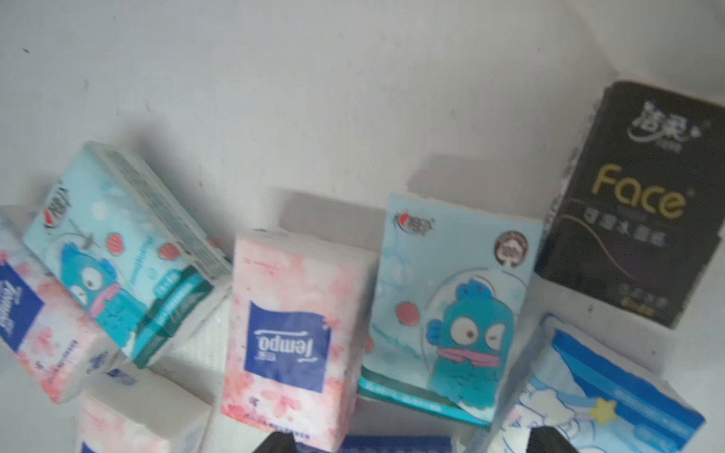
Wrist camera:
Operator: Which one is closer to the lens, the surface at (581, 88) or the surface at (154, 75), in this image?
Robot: The surface at (581, 88).
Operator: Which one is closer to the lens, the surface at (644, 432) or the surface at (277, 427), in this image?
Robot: The surface at (644, 432).
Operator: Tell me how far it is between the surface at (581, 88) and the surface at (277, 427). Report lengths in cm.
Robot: 15.7 cm.
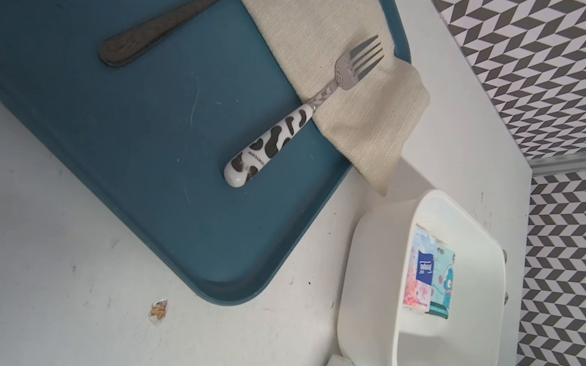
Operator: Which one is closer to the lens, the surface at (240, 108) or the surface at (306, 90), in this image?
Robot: The surface at (240, 108).
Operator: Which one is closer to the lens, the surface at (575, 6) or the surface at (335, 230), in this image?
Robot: The surface at (335, 230).
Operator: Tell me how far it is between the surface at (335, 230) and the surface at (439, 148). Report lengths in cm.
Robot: 24.1 cm.
